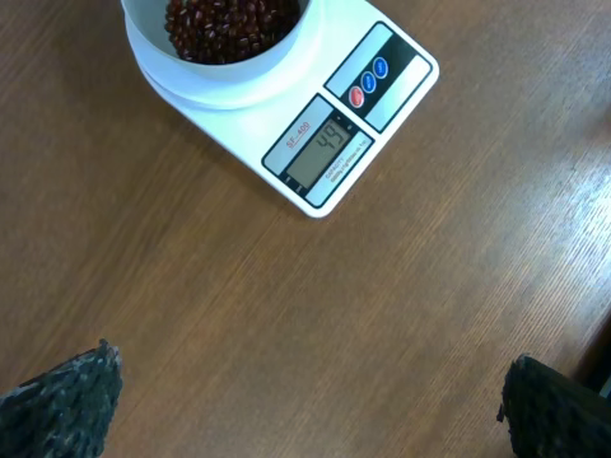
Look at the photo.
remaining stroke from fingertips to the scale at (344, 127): 0.237 metres
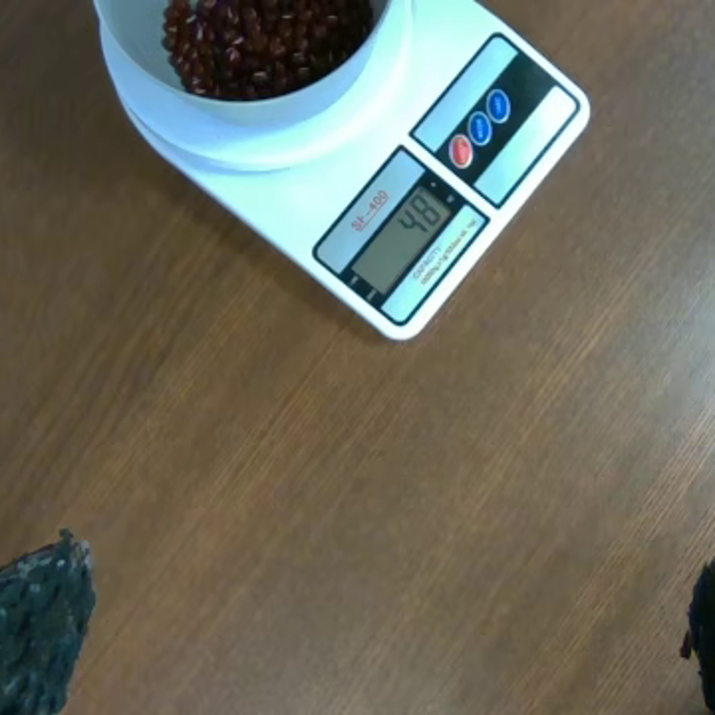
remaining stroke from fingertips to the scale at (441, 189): 0.239 metres
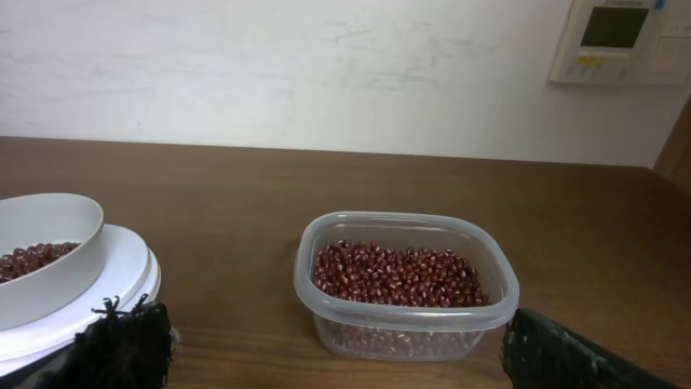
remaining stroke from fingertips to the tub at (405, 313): 0.098 metres
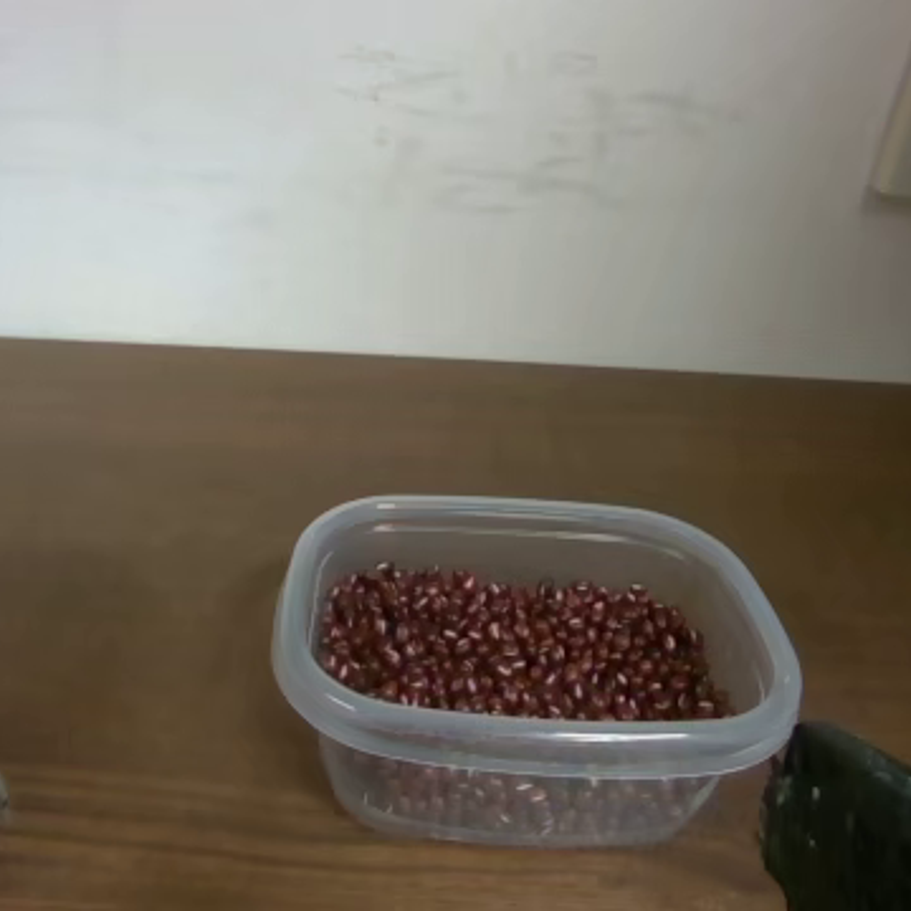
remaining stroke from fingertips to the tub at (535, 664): 0.160 metres
